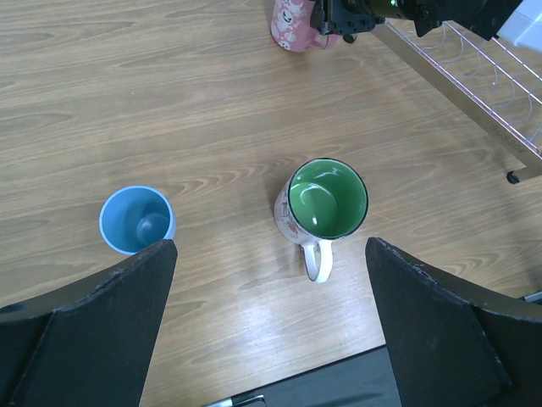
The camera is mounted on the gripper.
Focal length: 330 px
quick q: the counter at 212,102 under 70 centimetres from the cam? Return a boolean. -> True
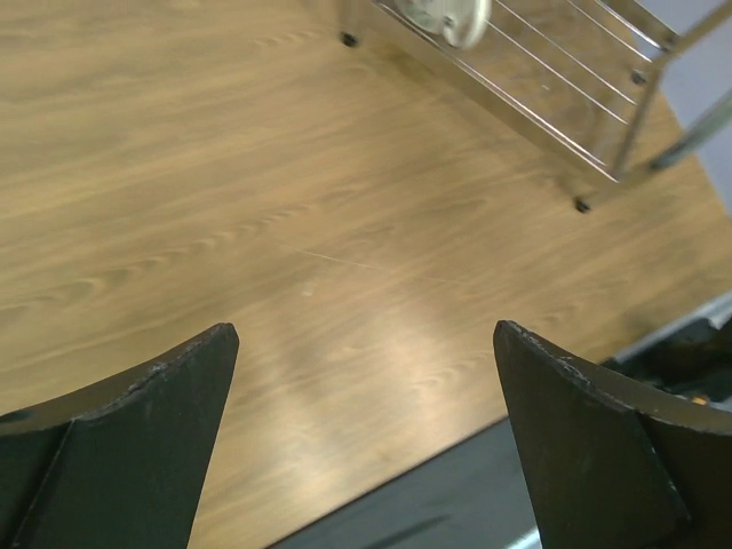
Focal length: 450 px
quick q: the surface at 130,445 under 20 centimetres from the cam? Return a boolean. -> True
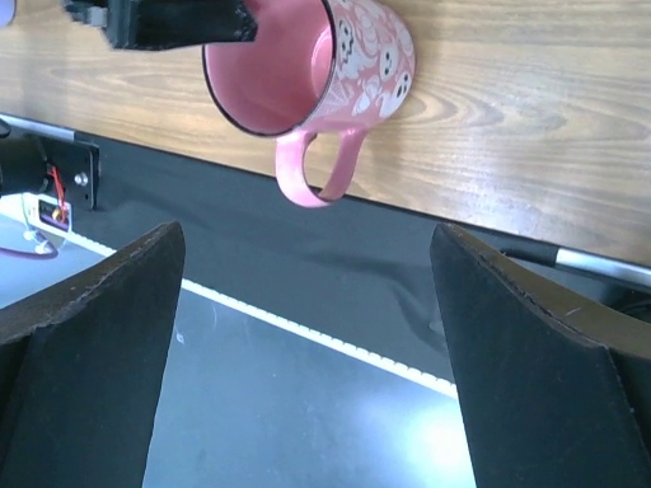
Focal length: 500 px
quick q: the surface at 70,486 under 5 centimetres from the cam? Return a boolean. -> False
